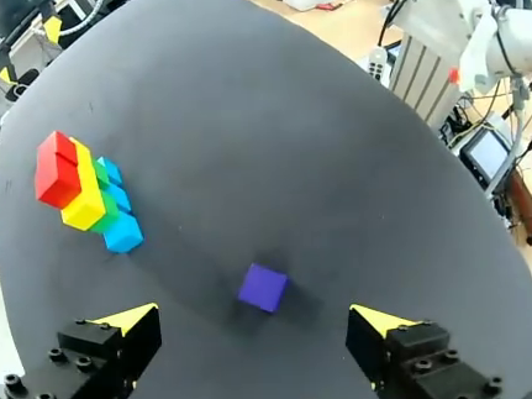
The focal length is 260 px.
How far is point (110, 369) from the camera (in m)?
0.061
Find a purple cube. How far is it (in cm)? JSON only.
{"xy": [264, 287], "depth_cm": 19.5}
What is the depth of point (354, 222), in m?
0.226
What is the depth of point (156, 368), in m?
0.218
